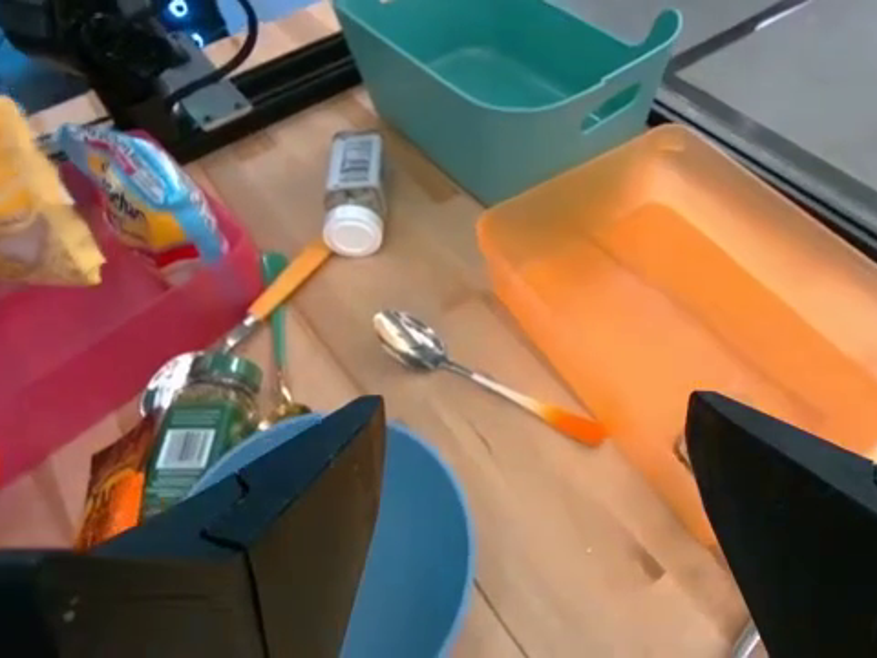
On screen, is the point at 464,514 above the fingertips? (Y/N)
N

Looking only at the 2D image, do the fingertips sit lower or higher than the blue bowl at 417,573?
higher

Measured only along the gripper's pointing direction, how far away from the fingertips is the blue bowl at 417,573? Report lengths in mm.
around 154 mm

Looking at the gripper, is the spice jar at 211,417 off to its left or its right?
left

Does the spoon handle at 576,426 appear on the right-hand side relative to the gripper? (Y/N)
Y

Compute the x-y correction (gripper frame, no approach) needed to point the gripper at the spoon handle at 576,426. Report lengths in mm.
right by 41 mm, then down by 138 mm

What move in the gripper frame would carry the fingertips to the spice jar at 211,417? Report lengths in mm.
left by 178 mm, then down by 119 mm, then forward by 211 mm

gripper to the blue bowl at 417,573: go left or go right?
left

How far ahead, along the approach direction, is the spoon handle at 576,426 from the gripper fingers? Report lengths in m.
around 0.23 m

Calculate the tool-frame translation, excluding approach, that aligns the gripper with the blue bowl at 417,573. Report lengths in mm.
left by 52 mm, then down by 180 mm

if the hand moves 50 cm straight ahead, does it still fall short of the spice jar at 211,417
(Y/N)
N

